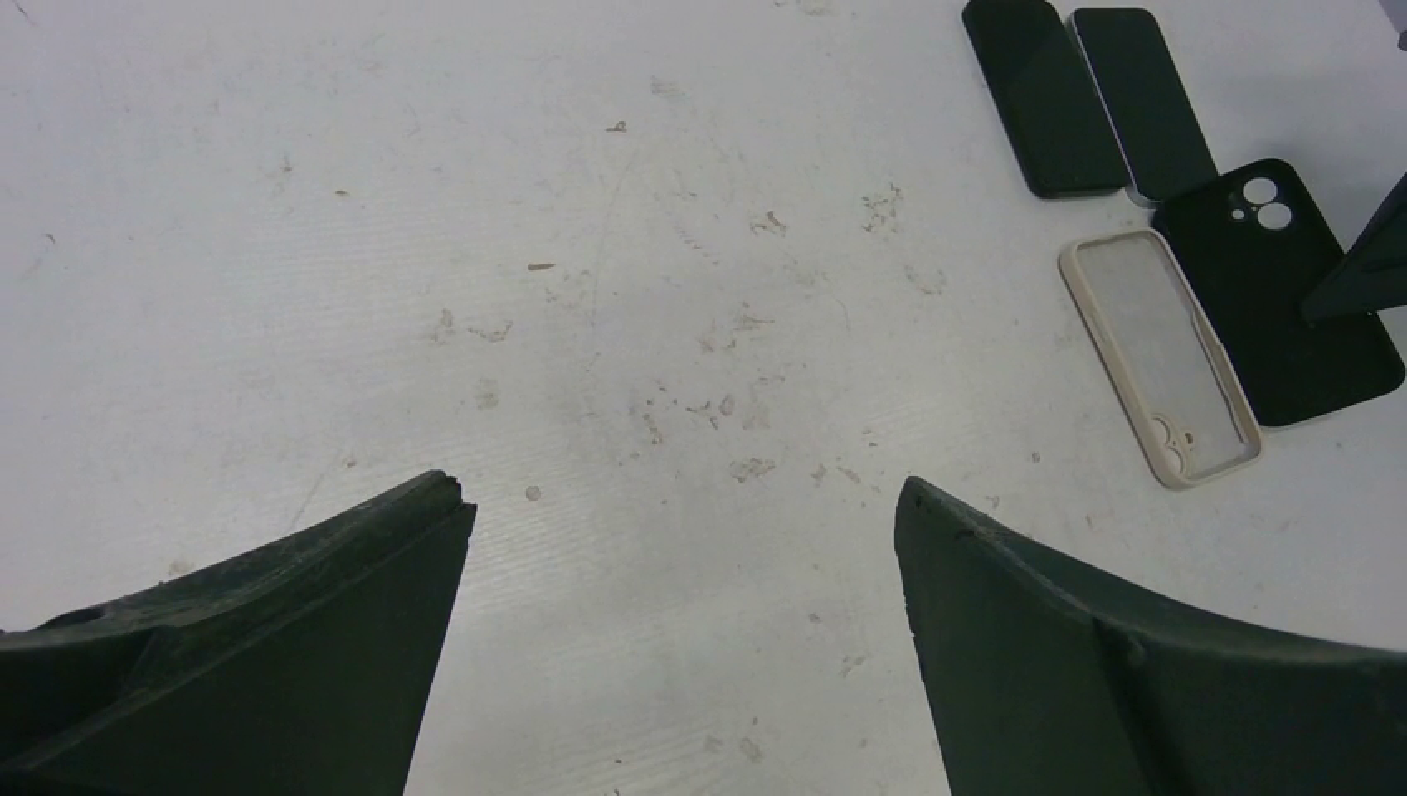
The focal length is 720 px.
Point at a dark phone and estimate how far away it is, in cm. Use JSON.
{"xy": [1037, 82], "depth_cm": 44.8}
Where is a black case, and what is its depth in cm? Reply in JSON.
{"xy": [1311, 365], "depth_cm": 41.2}
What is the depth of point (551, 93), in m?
0.374
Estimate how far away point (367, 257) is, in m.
0.328
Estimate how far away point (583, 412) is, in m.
0.330
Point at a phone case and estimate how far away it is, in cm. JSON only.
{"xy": [1165, 357], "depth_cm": 41.7}
